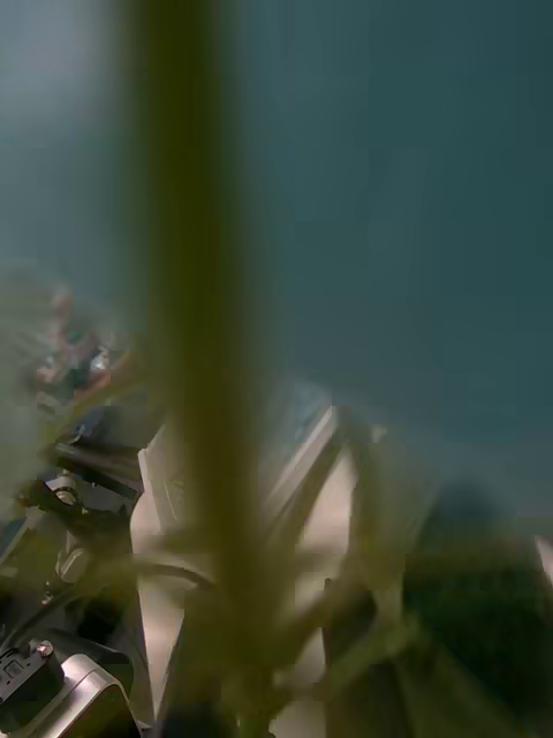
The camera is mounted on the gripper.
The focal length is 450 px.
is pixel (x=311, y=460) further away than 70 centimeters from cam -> no
